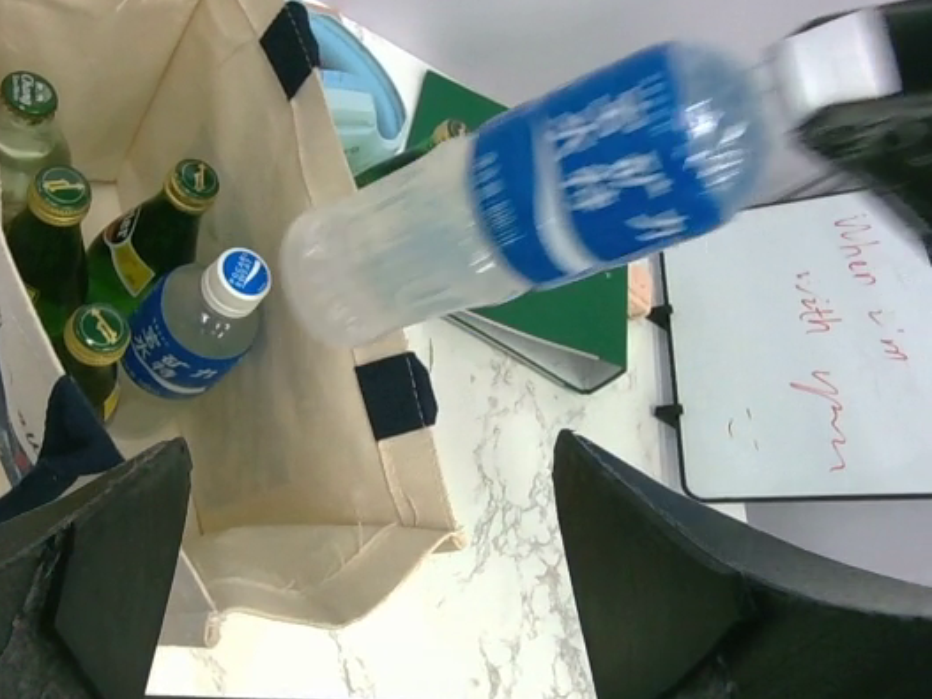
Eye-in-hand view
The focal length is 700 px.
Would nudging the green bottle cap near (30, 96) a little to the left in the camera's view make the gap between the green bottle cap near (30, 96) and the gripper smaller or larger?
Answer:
larger
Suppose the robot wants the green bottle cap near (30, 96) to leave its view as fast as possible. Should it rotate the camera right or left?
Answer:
right
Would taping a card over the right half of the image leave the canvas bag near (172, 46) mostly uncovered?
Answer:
yes
